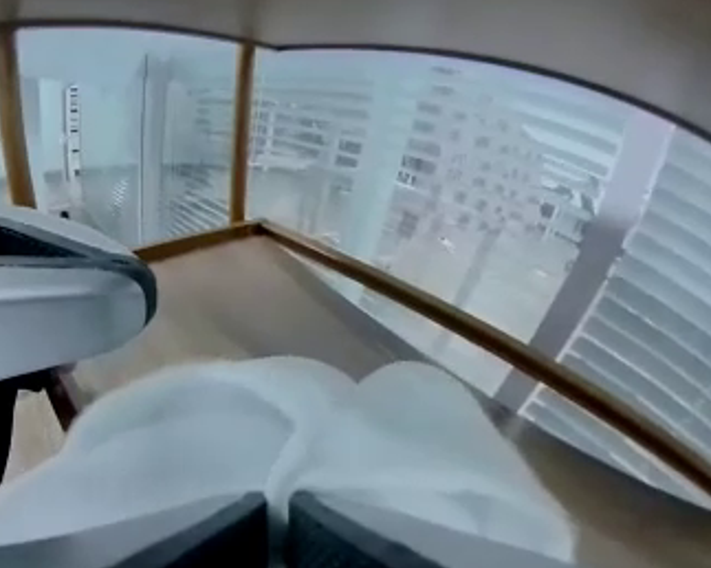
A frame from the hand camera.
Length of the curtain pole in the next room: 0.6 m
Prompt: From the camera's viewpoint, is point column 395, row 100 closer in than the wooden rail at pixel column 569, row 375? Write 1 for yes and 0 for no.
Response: 0

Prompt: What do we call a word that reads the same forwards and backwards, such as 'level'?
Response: A word like that is called a palindrome.

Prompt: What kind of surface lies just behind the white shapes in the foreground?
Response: A flat, brownish surface

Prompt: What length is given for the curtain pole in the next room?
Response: 0.6 m

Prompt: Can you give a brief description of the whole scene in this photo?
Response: The view is close to a flat brownish surface edged with brown rails and posts, with a pale overhang above. Soft-looking white shapes fill the foreground, and a rounded white object with dark trim sits at the left. Beyond the rails is a bright, washed-out area with slatted patterns.

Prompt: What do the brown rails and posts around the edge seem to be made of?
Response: Wood

